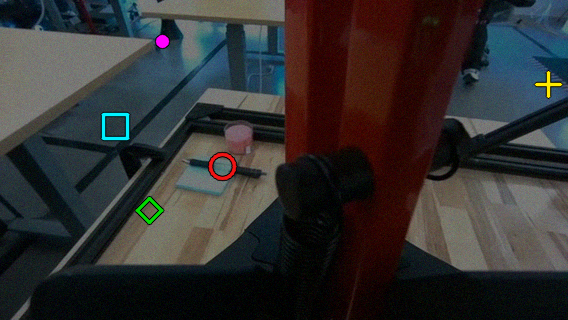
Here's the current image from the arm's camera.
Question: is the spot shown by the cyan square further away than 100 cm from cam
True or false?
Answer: True.

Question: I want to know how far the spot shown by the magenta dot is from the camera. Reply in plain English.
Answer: Depth: 312.5 cm.

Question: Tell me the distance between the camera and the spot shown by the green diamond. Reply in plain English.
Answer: Maybe 41.7 cm.

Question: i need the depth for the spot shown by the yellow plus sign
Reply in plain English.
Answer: Estimated at 240.5 cm.

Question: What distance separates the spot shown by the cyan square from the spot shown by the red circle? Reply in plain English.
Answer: 178.2 cm

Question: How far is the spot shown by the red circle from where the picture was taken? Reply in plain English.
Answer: The depth is 48.6 cm.

